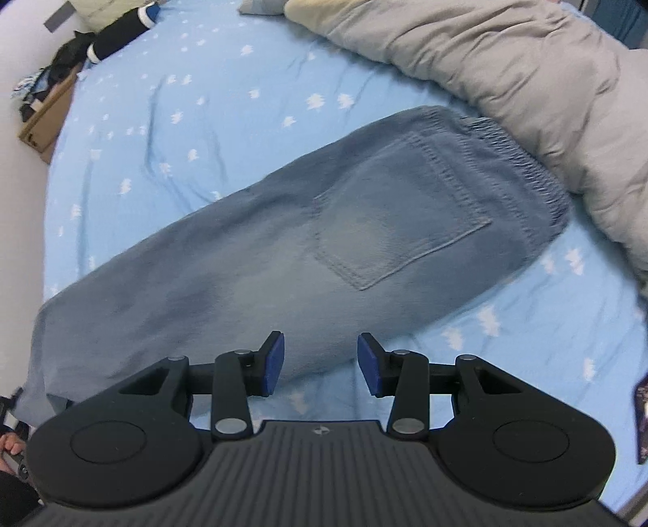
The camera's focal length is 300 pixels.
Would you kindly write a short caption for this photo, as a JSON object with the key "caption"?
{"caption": "Folded denim jeans lying on a patterned bed sheet in front of a black gripper"}

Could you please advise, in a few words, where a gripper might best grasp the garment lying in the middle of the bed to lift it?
By the thick waistband edge

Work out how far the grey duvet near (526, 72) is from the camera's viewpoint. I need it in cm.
26.3 cm.

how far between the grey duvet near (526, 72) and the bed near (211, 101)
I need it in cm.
50.7 cm.

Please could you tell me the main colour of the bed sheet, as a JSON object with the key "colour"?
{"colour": "light blue"}

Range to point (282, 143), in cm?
40.1 cm.

